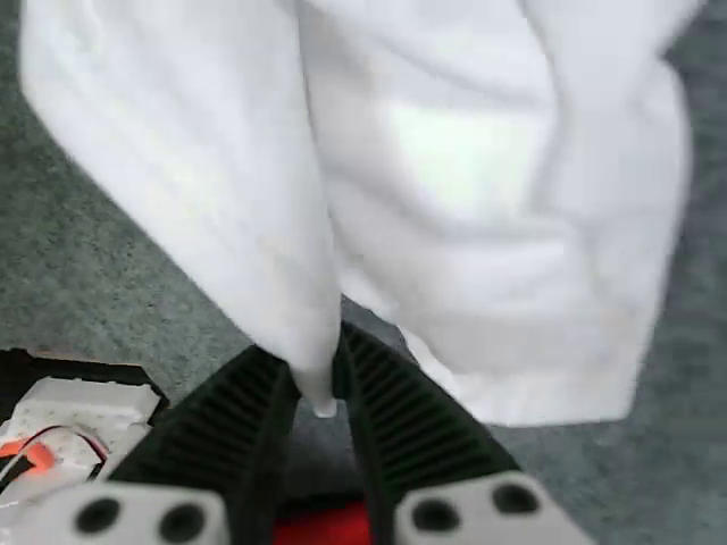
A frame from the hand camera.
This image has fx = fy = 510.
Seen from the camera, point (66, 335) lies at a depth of 21.7 centimetres.
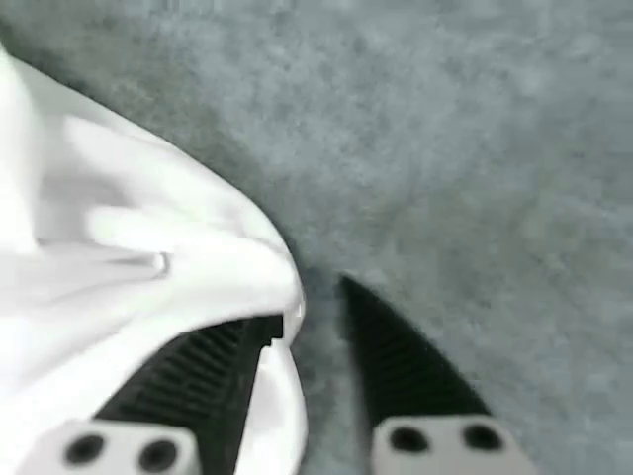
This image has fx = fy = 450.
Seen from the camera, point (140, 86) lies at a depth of 12.6 centimetres.
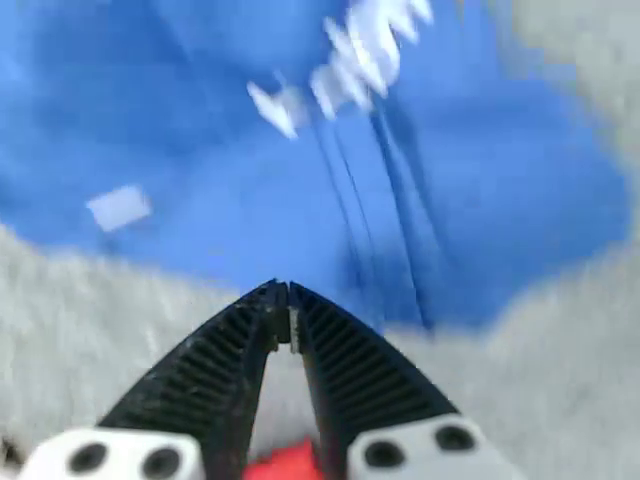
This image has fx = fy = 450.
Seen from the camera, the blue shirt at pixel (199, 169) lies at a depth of 16.5 centimetres.
